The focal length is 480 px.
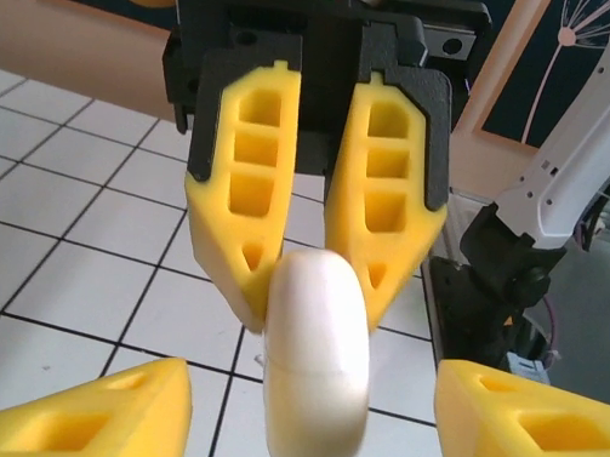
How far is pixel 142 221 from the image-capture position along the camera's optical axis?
0.54 m

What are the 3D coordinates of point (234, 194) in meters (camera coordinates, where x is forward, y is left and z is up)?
(0.118, 0.017, 0.008)

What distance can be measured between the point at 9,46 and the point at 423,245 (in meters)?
0.85

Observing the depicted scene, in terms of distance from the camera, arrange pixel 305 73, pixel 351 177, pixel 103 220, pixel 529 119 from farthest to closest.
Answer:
pixel 529 119 → pixel 103 220 → pixel 305 73 → pixel 351 177

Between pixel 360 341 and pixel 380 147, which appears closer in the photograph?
pixel 360 341

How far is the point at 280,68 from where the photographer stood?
12.4cm

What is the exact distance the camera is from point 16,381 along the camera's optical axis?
364 millimetres

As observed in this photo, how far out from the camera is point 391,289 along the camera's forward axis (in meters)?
0.11

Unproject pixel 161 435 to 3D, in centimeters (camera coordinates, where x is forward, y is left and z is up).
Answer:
(7.7, 2.3, -3.3)

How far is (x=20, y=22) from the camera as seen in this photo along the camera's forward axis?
28.21 inches

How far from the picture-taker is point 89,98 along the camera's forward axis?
702mm

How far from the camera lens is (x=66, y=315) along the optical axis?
16.45 inches

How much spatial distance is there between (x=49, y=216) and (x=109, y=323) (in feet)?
0.51

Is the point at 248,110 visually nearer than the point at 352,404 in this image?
No

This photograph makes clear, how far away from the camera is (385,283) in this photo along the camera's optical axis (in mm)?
113

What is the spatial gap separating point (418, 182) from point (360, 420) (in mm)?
58

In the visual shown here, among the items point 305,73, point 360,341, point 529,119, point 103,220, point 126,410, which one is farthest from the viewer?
point 529,119

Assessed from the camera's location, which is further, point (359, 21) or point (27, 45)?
point (27, 45)

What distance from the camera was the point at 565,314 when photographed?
0.63 meters

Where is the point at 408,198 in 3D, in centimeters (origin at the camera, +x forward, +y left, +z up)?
(11.8, -2.5, 0.8)

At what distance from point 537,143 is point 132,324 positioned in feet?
2.14

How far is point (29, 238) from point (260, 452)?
303 mm
